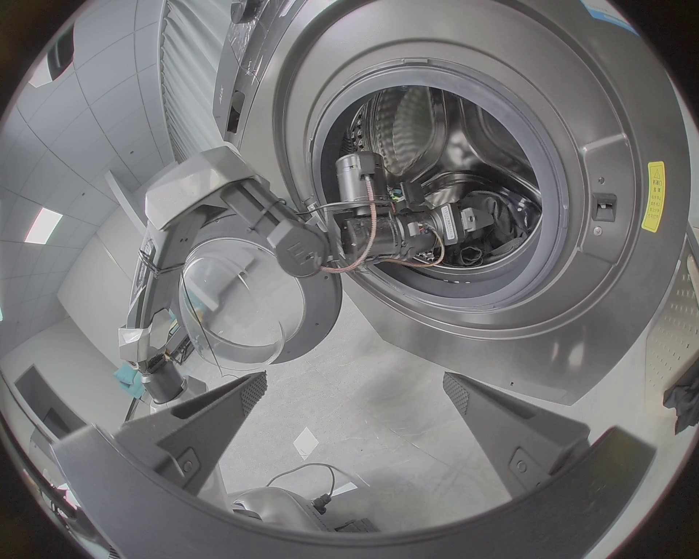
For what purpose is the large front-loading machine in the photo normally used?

Doing laundry

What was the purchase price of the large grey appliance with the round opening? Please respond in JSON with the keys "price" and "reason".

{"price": null, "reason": "The purchase price cannot be determined from the photo."}

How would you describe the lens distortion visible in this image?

Strong, fisheye-like curvature

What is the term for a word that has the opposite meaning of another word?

Such a word is called an antonym.

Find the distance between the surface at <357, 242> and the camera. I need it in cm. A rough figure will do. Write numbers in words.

Twenty centimetres

